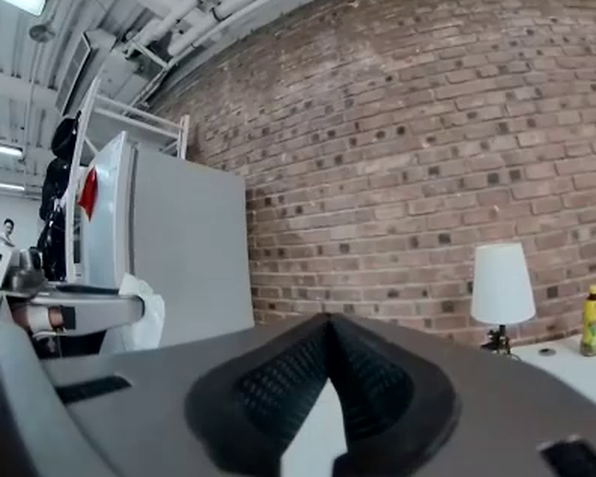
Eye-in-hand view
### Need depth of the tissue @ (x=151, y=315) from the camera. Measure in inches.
Somewhere near 8.3 in.

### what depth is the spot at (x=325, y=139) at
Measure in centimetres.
That's 88.9 cm.

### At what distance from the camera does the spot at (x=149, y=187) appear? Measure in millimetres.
Estimated at 652 mm.

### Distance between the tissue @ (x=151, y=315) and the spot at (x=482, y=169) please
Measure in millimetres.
Around 907 mm, point to point.

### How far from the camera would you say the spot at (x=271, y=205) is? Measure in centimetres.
Approximately 103.7 cm.

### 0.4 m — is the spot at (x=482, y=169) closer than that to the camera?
no

